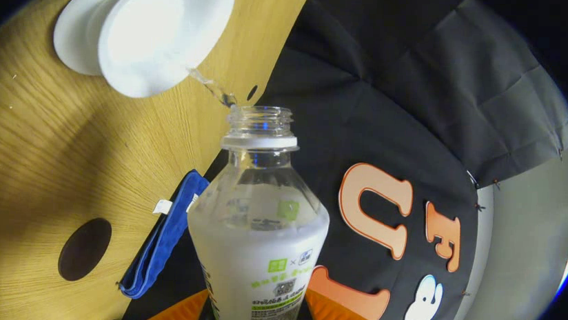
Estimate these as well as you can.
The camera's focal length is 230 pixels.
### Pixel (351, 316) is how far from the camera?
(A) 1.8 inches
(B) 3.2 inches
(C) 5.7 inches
B

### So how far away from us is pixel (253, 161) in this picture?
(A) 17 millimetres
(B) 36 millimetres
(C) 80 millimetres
C

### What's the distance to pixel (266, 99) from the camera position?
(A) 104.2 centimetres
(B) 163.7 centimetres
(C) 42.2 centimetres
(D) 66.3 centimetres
D

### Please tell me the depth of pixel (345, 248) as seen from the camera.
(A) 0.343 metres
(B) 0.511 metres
B

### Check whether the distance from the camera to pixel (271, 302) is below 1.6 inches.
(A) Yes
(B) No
B

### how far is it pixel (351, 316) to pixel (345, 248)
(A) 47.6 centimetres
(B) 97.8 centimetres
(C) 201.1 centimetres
A

